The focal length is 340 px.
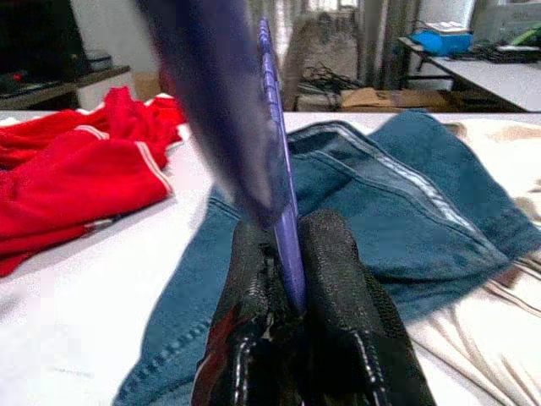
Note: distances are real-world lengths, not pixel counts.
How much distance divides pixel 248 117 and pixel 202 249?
22.5 cm

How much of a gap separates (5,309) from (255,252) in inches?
9.82

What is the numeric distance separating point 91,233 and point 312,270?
12.45 inches

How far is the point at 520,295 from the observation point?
0.246 meters

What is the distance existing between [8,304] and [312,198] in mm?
255

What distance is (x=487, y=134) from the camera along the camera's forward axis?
455 millimetres

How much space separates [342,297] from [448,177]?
29.4 centimetres

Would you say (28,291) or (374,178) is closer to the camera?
(28,291)

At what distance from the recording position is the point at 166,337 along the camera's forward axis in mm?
201

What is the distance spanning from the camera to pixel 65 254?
11.25 inches

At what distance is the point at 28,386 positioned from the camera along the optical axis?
187mm

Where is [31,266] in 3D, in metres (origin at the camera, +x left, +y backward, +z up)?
(0.192, -0.273, -0.053)

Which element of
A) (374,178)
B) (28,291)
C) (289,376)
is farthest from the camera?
(374,178)

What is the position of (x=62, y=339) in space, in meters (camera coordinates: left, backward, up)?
(0.131, -0.214, -0.088)

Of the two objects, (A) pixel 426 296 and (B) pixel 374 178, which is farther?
(B) pixel 374 178

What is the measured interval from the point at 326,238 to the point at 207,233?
0.228 metres

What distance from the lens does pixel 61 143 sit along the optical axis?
0.428 m

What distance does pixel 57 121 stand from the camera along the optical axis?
1.766ft

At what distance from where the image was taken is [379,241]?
0.272m

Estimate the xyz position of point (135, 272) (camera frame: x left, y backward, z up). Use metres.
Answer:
(0.106, -0.268, -0.057)

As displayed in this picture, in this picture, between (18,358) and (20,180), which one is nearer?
(18,358)

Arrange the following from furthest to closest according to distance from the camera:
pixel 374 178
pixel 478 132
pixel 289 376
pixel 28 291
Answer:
pixel 478 132 → pixel 374 178 → pixel 28 291 → pixel 289 376

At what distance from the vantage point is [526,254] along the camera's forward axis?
25.6cm
